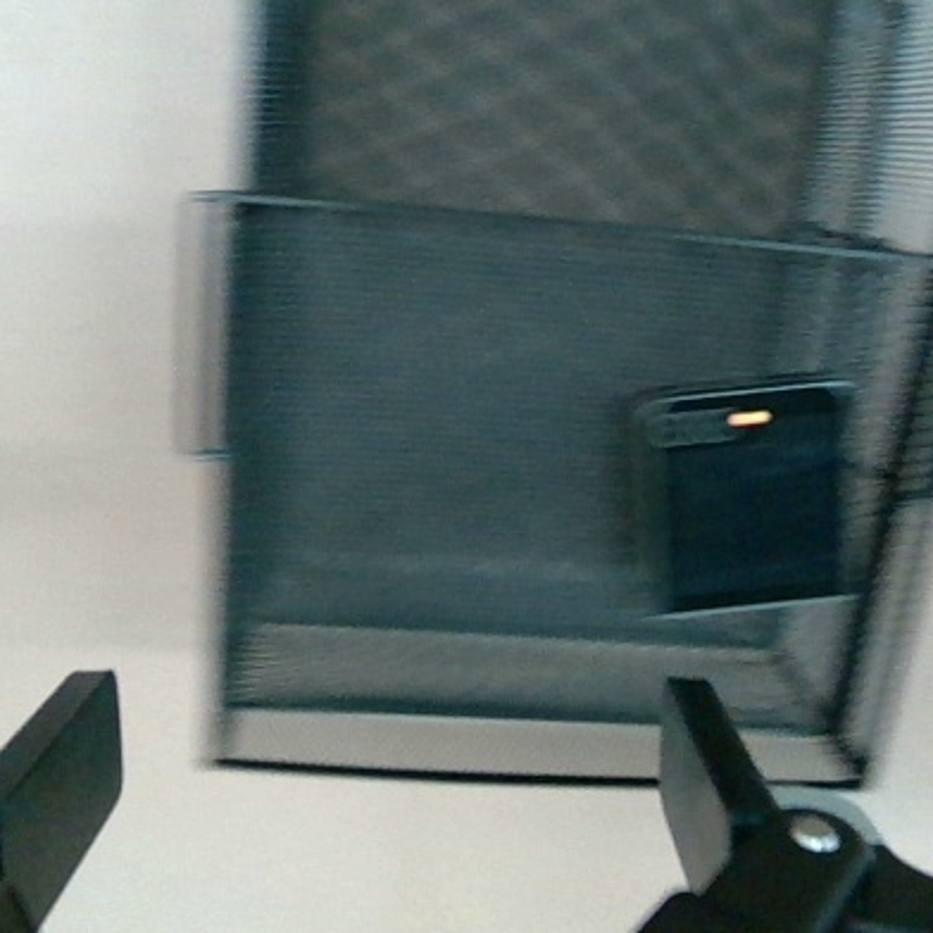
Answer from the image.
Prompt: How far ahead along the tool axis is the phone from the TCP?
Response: 15.1cm

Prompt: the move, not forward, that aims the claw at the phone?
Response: 10.6cm right, then 0.7cm up

